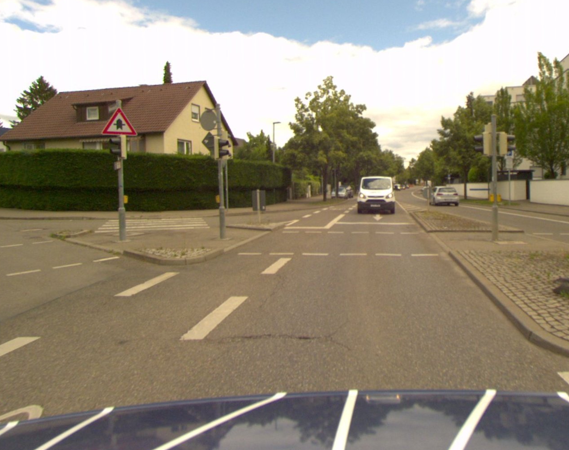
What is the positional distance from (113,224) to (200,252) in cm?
951

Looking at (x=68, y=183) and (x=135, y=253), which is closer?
(x=135, y=253)

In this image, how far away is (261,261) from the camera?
9220 mm

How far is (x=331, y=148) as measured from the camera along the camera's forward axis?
1205 inches

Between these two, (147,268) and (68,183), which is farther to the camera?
(68,183)

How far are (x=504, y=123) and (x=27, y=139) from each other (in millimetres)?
38616

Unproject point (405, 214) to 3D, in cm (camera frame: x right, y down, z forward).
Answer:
(672, -59, 2141)

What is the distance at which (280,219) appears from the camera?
19.5m

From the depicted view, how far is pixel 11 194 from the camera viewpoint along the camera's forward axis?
24186 millimetres

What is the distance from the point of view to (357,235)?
13.0 meters

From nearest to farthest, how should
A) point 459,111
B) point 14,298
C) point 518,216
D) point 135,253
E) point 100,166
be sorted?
point 14,298 → point 135,253 → point 518,216 → point 100,166 → point 459,111

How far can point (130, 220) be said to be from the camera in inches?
781

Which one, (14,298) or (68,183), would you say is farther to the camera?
(68,183)

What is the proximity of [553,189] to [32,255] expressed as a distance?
26.3 m

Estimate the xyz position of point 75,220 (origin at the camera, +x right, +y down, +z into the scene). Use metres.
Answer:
(-8.80, -0.33, 19.72)

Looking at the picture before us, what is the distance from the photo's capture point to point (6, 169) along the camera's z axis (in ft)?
77.1

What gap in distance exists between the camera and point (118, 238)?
13.5m

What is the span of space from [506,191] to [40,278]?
110 feet

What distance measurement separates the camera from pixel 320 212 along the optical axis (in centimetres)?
2370

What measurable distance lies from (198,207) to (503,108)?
30.0 m

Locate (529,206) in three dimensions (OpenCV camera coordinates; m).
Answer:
(15.60, -1.08, 23.54)

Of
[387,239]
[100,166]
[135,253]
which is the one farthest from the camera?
[100,166]

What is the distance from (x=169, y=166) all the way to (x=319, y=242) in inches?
506
